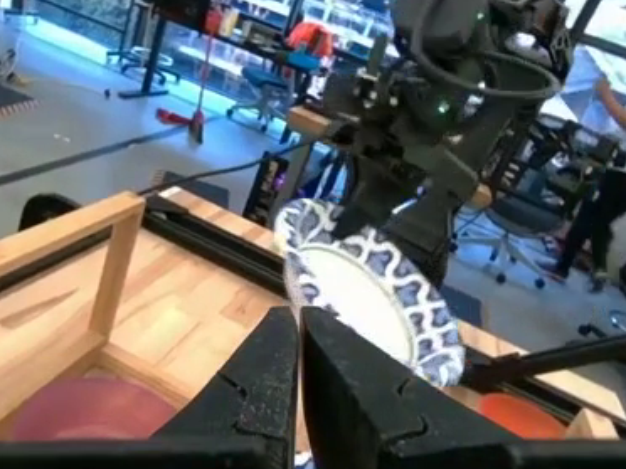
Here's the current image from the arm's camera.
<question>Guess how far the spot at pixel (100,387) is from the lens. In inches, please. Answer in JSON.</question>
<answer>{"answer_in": 16.6}</answer>
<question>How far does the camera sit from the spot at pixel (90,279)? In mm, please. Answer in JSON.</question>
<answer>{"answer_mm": 605}</answer>
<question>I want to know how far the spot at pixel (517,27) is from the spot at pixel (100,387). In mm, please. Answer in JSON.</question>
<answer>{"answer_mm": 447}</answer>
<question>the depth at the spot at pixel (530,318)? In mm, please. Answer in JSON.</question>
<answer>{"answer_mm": 3515}</answer>
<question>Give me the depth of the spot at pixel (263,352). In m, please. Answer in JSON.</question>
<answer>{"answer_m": 0.082}</answer>
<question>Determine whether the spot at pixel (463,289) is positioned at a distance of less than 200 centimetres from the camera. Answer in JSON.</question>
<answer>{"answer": false}</answer>
